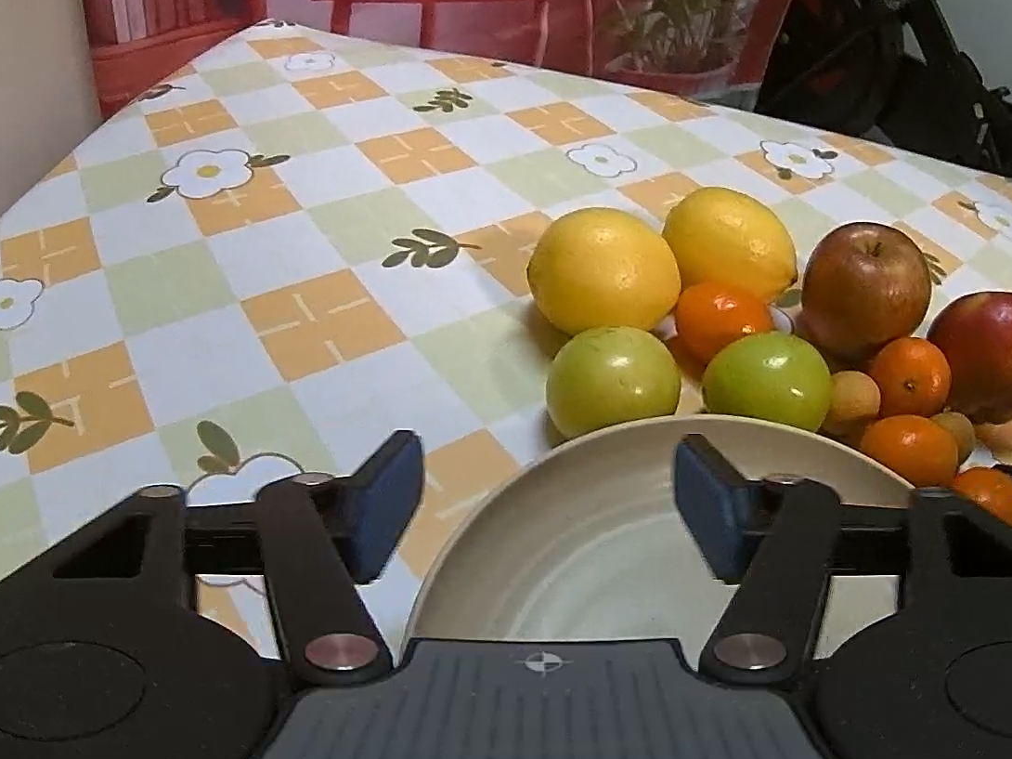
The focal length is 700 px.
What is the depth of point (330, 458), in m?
0.233
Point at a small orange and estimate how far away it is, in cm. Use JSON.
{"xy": [912, 374], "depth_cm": 26.3}
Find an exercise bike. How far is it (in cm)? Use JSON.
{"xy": [839, 72], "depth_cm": 132.9}
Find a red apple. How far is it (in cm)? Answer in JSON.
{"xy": [1000, 341], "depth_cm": 25.8}
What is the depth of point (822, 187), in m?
0.448
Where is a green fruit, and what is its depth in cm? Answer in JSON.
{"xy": [613, 374], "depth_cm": 23.5}
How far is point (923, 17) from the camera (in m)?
1.148
